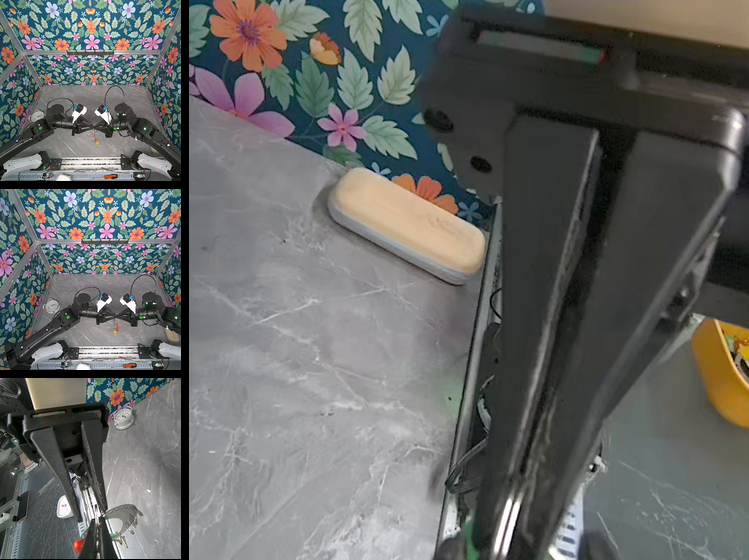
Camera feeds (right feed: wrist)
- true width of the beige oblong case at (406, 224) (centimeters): 7
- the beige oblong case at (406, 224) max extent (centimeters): 18
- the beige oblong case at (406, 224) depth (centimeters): 60
